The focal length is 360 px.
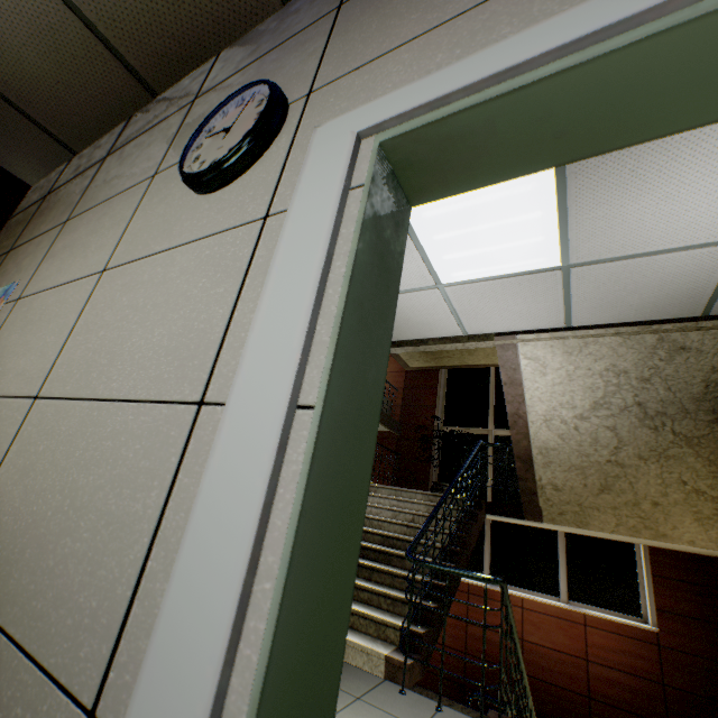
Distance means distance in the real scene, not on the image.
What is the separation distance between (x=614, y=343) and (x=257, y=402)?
153 inches

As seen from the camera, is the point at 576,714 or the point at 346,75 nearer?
the point at 346,75

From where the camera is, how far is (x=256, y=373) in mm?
646

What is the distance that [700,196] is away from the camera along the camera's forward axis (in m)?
2.09

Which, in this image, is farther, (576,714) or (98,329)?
(576,714)

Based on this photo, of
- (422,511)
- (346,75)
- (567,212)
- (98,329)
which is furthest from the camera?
(422,511)

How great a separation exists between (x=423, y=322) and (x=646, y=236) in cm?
202

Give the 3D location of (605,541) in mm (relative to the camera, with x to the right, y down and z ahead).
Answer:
(4614, 3416, 6727)

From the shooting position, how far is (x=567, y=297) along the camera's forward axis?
3.17m

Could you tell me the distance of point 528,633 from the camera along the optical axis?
6574 mm

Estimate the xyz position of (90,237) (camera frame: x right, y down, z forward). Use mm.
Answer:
(-1181, -535, 1578)

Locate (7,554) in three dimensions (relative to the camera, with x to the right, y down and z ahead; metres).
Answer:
(-0.82, 0.46, 0.84)

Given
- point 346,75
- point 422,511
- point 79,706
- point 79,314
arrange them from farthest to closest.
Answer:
point 422,511, point 79,314, point 346,75, point 79,706

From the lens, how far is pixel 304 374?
62 centimetres

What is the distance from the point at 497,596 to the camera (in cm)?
702

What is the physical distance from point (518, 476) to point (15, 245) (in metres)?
5.62

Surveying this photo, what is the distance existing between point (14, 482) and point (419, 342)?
3.80 meters

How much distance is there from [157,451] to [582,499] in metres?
5.42

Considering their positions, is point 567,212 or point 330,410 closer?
point 330,410

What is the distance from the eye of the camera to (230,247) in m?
0.93

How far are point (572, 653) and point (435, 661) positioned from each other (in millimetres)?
2501

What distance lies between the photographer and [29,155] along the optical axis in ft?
8.79

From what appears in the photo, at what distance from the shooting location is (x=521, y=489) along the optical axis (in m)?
5.03
